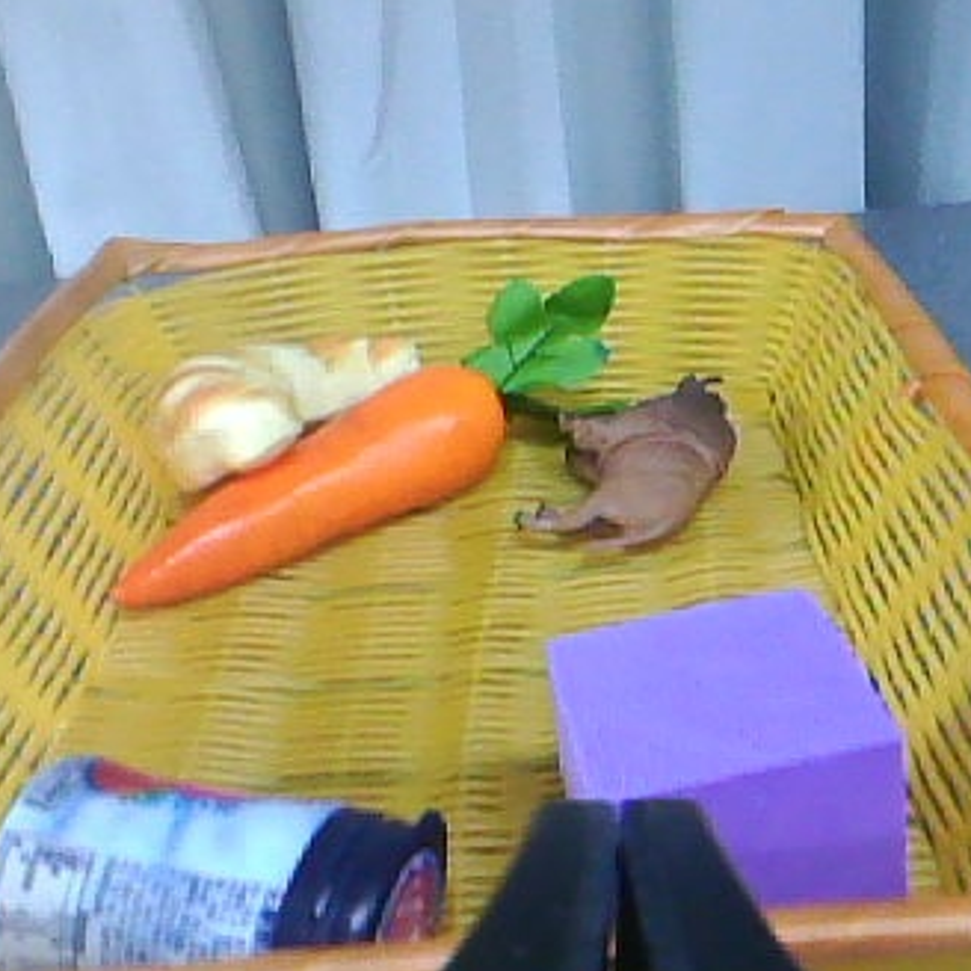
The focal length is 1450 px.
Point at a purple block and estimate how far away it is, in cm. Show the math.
Pixel: (738, 706)
Endpoints: (564, 776), (900, 737)
Apparent size = √((900 − 564)² + (776 − 737)²) = 338 px
Actual size ≈ 6.5 cm
Depth = focal length × actual size ÷ apparent size = 1450 × 6.5 ÷ 338 = 27.9 cm
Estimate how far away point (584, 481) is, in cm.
48.5
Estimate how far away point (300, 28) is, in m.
0.666
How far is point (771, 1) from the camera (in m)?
0.678
